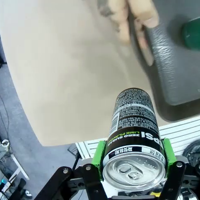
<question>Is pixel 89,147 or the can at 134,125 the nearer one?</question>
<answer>can at 134,125</answer>
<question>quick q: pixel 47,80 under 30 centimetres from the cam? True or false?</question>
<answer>false</answer>
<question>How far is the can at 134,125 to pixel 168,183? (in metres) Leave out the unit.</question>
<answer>0.058</answer>
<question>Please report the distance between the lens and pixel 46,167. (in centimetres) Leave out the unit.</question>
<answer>185.4</answer>
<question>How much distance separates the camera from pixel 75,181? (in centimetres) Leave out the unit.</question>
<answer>9.8</answer>
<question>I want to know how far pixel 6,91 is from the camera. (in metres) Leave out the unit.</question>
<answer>1.537</answer>
